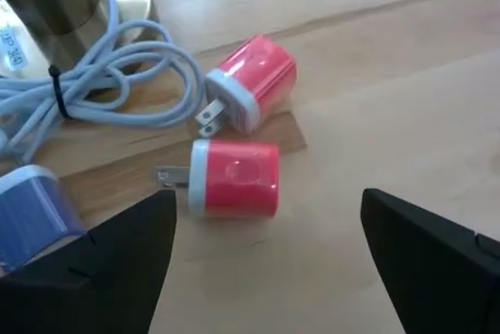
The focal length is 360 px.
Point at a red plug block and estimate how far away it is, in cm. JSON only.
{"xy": [237, 175], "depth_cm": 13.6}
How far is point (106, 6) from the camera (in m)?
0.184
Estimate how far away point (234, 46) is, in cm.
19.8
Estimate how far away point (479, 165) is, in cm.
17.0
